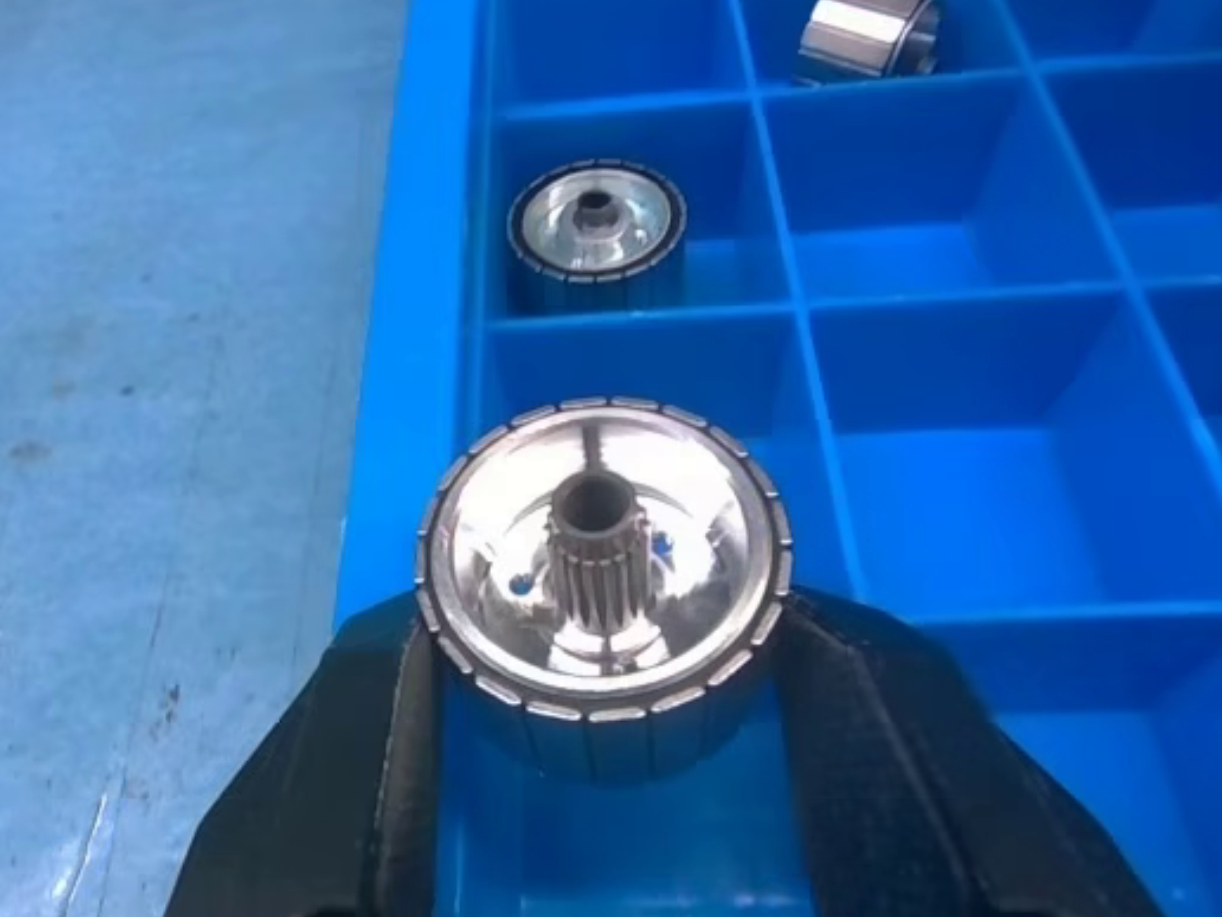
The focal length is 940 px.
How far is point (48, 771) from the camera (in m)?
0.173
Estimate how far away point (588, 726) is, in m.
0.089
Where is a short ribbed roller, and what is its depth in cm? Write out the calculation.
Position in the image: (597, 527)
Opposite edges: (599, 470), (599, 633)
Span in the image = 633 - 470 = 163 px
True span ~ 1.7 cm
Distance from the camera = focal length * true span / span in the image = 940 * 1.7 / 163 = 9.8 cm
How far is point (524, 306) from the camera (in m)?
0.175
